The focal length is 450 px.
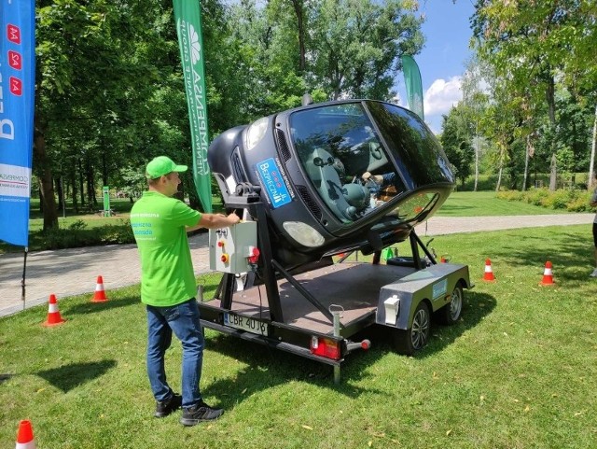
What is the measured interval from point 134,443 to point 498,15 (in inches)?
355

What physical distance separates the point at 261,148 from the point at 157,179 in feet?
4.39

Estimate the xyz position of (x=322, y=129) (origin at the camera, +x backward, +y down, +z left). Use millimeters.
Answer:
(-4523, -967, -242)

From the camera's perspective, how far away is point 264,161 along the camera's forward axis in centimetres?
448

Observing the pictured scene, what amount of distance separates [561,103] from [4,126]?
168ft

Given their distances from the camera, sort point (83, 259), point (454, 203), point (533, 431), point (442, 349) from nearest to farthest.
point (533, 431) < point (442, 349) < point (83, 259) < point (454, 203)

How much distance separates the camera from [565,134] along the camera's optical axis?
45.2 meters

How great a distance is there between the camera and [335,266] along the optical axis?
6.75 m

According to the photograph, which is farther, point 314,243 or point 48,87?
point 48,87

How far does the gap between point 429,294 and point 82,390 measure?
3596 millimetres

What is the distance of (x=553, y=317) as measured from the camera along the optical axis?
19.1 ft

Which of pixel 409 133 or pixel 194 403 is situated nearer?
pixel 194 403

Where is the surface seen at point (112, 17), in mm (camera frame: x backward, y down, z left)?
(-12617, -5868, 5273)

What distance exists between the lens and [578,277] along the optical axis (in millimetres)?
7957

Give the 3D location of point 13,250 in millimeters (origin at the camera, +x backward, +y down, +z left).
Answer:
(-12852, 754, 8224)

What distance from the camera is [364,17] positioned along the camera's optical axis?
34219 mm

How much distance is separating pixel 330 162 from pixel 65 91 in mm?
11875

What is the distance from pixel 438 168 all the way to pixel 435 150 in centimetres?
25

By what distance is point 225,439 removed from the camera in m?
3.28

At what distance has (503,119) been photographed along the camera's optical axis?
33.5 feet

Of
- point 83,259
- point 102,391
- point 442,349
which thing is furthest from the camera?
point 83,259

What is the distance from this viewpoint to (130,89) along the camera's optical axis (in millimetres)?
14594

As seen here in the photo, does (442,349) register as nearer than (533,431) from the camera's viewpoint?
No
